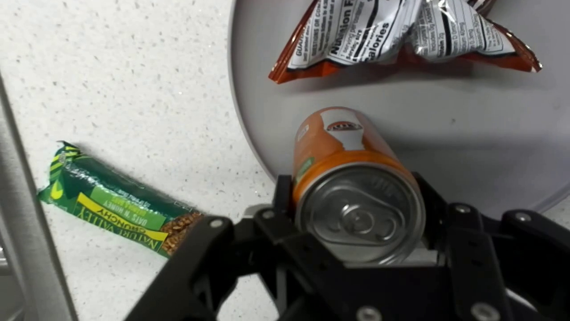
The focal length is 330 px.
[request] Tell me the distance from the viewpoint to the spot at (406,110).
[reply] About 8.8 inches from the camera.
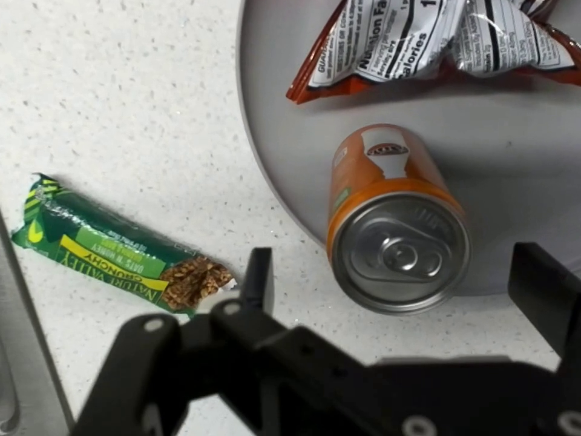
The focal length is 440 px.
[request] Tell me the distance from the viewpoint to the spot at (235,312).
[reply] About 4.5 inches from the camera.
